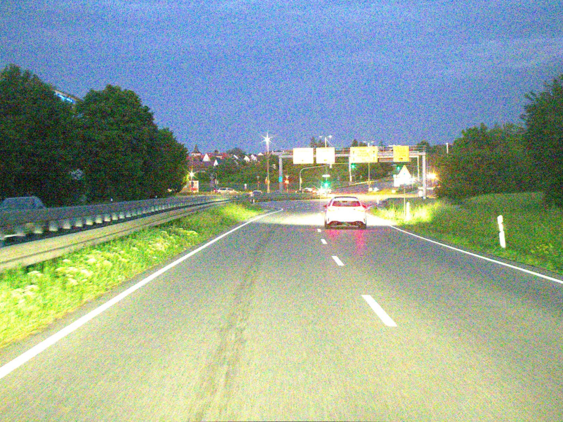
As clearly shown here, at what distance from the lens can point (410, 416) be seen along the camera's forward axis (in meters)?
8.25

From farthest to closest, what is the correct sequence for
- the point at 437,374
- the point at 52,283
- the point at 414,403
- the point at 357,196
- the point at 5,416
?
the point at 357,196
the point at 52,283
the point at 437,374
the point at 414,403
the point at 5,416

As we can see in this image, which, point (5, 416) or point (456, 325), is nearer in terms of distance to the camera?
point (5, 416)

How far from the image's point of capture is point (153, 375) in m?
9.96

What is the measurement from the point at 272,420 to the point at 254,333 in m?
4.97

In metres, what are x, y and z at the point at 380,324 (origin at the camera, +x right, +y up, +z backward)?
(1.14, -1.31, -13.94)

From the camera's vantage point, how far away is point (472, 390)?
931 cm

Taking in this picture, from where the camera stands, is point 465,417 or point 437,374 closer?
point 465,417

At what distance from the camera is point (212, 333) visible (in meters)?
12.9

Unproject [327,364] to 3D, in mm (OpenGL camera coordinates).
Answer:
(410, -1351, -10698)

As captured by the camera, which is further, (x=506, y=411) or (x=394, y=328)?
(x=394, y=328)

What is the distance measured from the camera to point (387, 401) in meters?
8.83

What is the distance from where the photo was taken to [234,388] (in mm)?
9300

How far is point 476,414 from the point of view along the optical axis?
27.8ft

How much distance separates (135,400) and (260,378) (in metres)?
1.39

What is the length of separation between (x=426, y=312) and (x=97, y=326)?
4370 millimetres

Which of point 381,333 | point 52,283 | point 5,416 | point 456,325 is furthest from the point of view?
point 52,283

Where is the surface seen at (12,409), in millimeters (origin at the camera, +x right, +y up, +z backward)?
(-1867, -1370, -8385)

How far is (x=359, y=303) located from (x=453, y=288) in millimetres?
3364

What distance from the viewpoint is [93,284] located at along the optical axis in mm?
16841

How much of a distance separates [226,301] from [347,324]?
3349 millimetres

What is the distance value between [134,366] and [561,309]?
7287 millimetres

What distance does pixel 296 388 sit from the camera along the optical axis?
938cm
